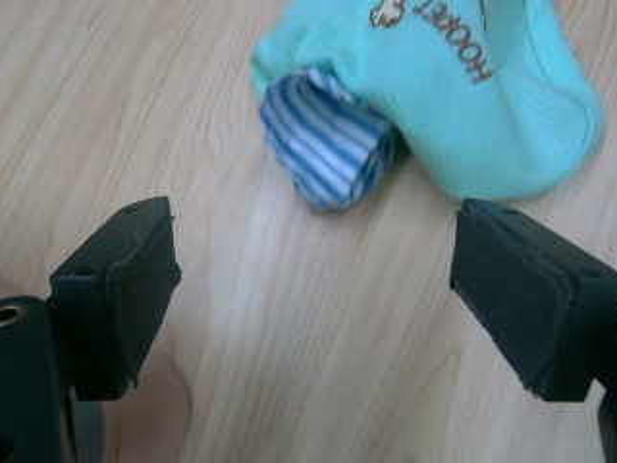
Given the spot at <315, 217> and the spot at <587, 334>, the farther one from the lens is the spot at <315, 217>.
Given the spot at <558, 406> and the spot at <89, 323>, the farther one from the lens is the spot at <558, 406>.
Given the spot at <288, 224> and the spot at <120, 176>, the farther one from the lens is the spot at <120, 176>.
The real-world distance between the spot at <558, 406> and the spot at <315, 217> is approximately 126 mm.
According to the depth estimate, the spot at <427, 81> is 164 mm from the camera.
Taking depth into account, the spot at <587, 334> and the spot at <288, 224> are 150 mm apart.
